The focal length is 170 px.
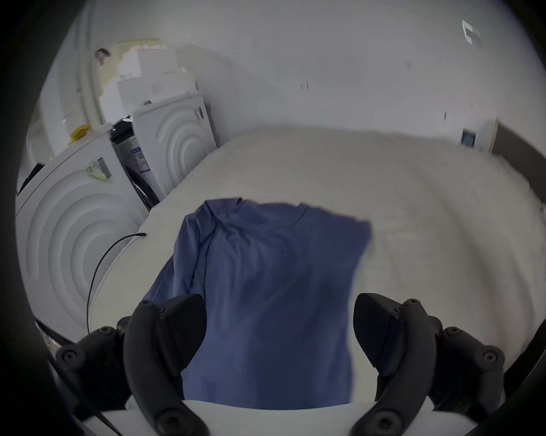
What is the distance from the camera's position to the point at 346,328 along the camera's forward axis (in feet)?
0.62

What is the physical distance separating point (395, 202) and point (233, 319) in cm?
40.7

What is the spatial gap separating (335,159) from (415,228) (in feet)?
1.11

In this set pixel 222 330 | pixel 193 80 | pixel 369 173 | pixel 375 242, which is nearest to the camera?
pixel 222 330

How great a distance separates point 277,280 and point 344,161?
438mm

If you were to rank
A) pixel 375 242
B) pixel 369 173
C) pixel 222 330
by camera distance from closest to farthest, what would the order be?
pixel 222 330 < pixel 375 242 < pixel 369 173

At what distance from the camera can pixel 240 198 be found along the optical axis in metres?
0.42

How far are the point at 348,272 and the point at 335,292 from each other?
0.133 feet

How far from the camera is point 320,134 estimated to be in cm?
74.7

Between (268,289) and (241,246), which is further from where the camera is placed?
(241,246)

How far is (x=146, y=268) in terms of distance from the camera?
0.30 metres

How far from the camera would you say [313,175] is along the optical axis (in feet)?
1.52

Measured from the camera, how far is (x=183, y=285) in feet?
0.82

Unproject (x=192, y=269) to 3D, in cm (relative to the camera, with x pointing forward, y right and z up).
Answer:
(27.6, -14.2, -9.1)

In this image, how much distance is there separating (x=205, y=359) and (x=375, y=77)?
4.261 feet

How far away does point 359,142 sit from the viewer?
0.63 metres

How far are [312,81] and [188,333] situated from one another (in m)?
1.13

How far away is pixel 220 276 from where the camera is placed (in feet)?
0.90

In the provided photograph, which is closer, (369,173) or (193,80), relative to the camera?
(369,173)

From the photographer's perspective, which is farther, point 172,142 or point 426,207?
point 172,142

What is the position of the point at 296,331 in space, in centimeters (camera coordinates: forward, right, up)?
(20.1, 3.0, -15.4)

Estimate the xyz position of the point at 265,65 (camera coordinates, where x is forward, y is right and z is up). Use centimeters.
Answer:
(74.9, -5.6, 88.7)

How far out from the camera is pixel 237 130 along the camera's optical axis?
1.07 m
